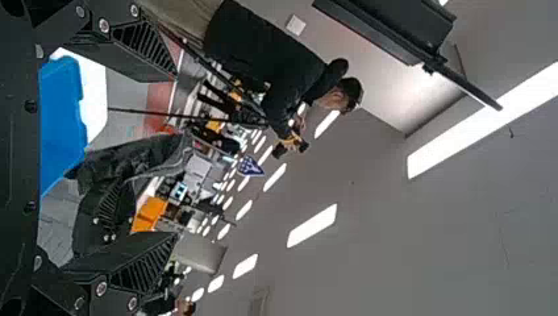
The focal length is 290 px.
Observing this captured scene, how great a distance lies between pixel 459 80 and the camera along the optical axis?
160.5 cm

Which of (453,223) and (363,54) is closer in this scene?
(453,223)

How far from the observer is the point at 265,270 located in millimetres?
4769

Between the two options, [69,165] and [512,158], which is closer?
[69,165]

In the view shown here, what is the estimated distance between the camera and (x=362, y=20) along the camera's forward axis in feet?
4.873

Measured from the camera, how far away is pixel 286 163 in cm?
674.2

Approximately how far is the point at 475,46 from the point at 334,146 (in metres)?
2.351

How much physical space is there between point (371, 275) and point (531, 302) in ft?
3.908

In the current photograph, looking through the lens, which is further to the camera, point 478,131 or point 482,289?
point 478,131

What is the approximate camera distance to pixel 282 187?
244.36 inches

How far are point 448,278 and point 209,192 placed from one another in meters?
7.688

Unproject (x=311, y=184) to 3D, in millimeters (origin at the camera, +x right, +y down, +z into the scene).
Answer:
(527, 474, 4742)

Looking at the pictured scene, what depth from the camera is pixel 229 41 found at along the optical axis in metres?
1.399

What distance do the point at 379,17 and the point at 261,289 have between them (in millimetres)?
4239

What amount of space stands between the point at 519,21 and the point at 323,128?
11.315 feet

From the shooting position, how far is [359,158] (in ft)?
11.886

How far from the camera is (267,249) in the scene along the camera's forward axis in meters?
5.172

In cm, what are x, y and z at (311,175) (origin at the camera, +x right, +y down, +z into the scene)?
(54.9, 33.4, 494.4)

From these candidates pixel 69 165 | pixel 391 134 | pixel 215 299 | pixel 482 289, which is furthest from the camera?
pixel 215 299

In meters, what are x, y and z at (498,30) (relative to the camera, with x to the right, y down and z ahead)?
(1.884, -1.084, 2.433)

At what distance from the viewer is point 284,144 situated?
1.676 metres

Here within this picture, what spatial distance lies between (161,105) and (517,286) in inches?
168.03

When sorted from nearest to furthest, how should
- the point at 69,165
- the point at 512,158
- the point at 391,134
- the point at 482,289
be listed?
the point at 69,165 < the point at 482,289 < the point at 512,158 < the point at 391,134
